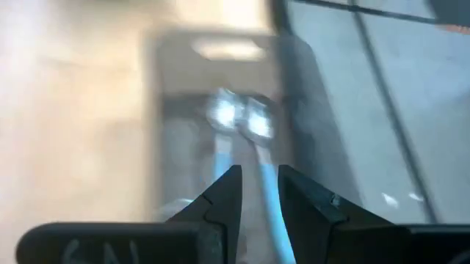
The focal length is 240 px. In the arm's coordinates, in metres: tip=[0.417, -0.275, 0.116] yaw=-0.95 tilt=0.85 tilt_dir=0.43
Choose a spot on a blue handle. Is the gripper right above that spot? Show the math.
Blue handle: at (283, 246)
Spot straight below the gripper: (219, 212)
Error right in the picture ≈ 0.057 m
Error up in the picture ≈ -0.027 m
Picture right, in the arm's axes = (cos(yaw), sin(yaw)) = (cos(-0.95), sin(-0.95)) = (0.582, -0.813)
Picture up, in the arm's axes = (-sin(yaw), cos(yaw)) = (0.813, 0.582)
Move = error right × picture right + error up × picture up = 0.057 × (0.582, -0.813) + (-0.027) × (0.813, 0.582) = (0.011, -0.062) m
Target = tip + move = (0.417, -0.275) + (0.011, -0.062) = (0.428, -0.337) m
Distance to move = √(0.011² + (-0.062)²) = 0.063 m
Lined up (within 0.02 m)? 0.063 ≥ 0.02, so no
